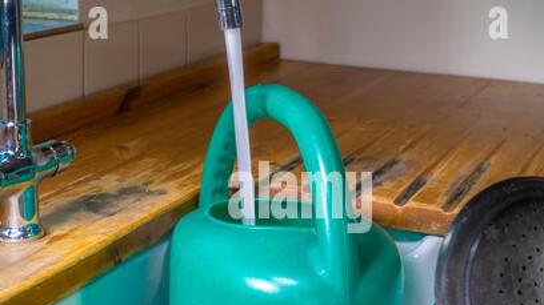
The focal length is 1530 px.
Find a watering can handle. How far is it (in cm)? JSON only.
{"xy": [312, 159], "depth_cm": 129.6}
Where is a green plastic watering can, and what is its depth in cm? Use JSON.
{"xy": [284, 285], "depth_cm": 127.4}
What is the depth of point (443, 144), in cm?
166.3
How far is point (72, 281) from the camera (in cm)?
124.7
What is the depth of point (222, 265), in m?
1.295
